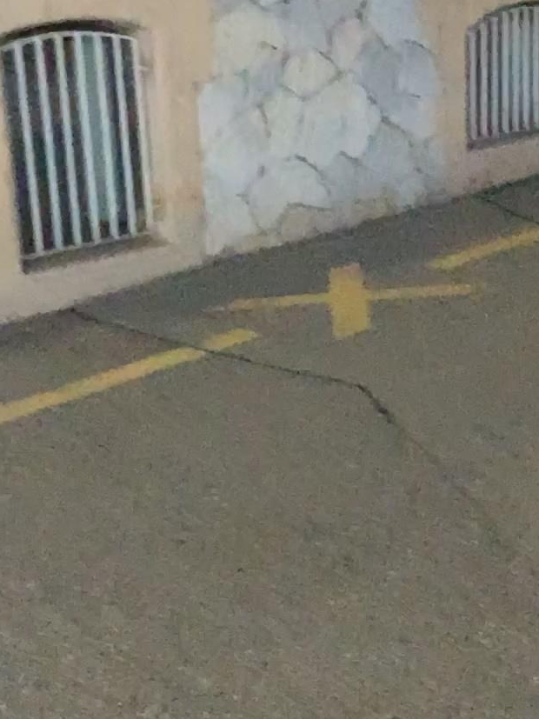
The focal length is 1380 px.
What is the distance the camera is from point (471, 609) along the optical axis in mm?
3283

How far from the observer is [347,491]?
3992mm

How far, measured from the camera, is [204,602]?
338cm

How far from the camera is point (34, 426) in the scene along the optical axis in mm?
4735

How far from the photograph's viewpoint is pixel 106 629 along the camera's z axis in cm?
328

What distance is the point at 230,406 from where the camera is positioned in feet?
15.6

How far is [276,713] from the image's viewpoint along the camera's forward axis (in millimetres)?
2886

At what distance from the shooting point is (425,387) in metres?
4.79
